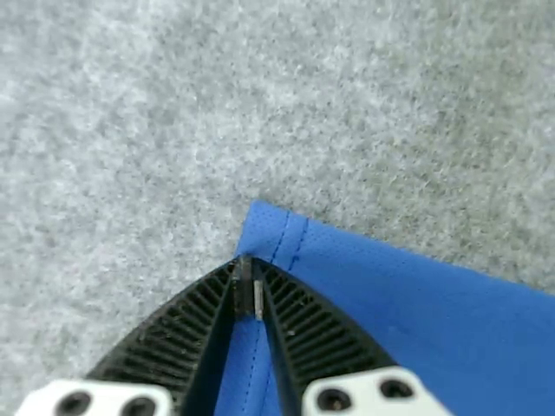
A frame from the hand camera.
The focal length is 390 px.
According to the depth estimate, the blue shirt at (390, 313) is fourteen centimetres from the camera.
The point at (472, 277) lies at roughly fourteen centimetres from the camera.
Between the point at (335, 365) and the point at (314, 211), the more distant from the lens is the point at (314, 211).
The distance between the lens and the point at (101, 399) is seven centimetres.
